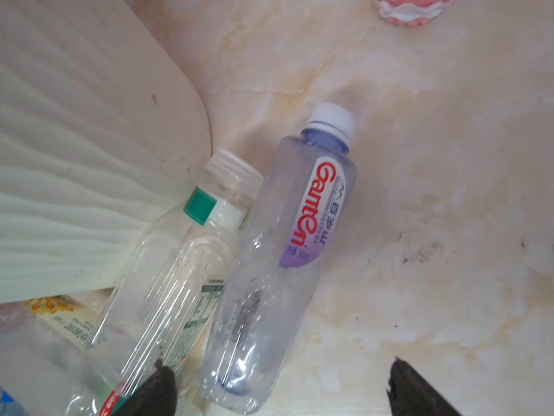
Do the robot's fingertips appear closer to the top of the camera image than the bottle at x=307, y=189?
no
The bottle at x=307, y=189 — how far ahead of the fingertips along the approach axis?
around 3.3 inches
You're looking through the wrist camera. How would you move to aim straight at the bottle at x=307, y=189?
right: 0.5 inches, up: 1.5 inches
